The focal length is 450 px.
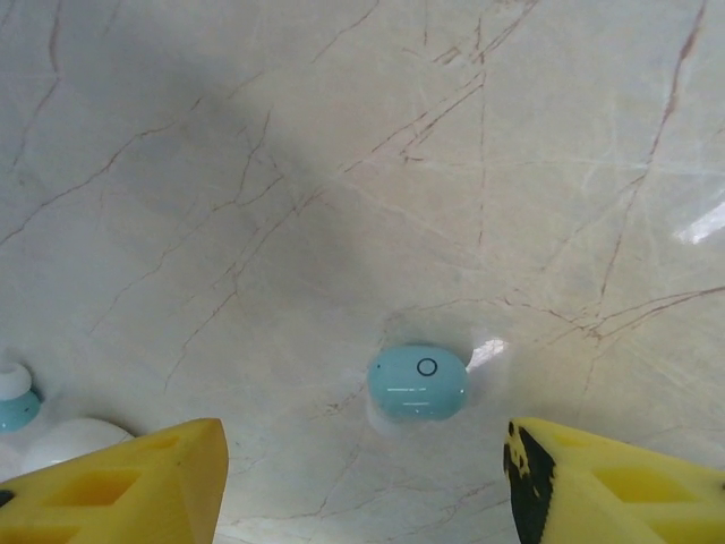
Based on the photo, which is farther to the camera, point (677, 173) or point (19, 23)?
point (19, 23)

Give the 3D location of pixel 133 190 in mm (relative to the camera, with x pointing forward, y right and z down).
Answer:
(108, -55, -20)

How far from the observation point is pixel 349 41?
80 millimetres

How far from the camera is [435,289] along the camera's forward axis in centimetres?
9.5

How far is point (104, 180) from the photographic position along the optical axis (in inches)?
4.30

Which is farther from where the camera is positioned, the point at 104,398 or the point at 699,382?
the point at 104,398

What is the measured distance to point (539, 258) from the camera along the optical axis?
8.5 cm

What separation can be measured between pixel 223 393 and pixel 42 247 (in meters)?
0.066

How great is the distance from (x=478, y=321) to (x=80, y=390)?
0.133m

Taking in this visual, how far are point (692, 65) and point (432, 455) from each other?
9.6 cm

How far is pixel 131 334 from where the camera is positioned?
12.9 cm

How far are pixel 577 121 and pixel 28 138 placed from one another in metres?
0.126

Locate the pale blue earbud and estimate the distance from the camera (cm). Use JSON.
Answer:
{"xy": [417, 383], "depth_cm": 9.4}

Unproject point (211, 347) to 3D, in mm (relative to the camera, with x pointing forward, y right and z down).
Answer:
(121, -40, 20)

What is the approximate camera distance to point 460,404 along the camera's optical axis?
0.313 feet

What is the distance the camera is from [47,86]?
103mm

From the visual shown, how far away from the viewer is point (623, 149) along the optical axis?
74mm

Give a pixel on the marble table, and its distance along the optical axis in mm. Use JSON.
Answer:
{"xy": [283, 170], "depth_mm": 94}
